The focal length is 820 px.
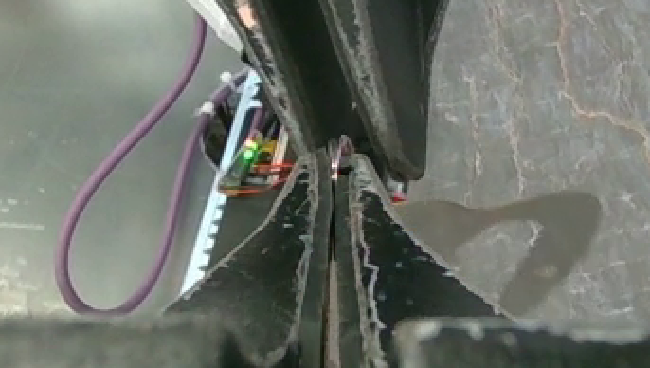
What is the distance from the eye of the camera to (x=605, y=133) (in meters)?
0.508

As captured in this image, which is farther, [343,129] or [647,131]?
[647,131]

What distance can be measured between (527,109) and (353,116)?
375mm

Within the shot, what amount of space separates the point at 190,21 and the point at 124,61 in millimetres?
59

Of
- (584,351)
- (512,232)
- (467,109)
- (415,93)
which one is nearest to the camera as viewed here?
(584,351)

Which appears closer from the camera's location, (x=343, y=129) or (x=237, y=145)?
(x=343, y=129)

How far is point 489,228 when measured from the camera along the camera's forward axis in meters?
0.498

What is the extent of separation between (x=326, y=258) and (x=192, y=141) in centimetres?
47.9

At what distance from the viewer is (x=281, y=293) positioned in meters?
0.089

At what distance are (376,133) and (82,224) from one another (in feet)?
1.444

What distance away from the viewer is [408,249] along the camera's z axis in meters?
0.103

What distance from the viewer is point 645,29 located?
0.536 metres

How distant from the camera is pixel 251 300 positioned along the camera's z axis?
8.6 cm

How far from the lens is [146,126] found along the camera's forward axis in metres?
0.577

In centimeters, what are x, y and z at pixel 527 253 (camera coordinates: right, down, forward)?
(11.9, 3.9, 48.5)

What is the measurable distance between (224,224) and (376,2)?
39.1 cm

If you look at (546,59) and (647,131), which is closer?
(647,131)

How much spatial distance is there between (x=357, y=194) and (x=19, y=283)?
0.482 meters

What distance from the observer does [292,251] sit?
0.332 feet

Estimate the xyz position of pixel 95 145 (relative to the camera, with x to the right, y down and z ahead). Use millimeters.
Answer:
(-165, -29, 596)

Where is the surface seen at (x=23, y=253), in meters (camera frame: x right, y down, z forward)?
(-0.202, 0.045, 0.566)

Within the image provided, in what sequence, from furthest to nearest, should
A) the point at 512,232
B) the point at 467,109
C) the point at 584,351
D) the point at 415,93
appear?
the point at 467,109, the point at 512,232, the point at 415,93, the point at 584,351

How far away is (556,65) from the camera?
1.768 ft
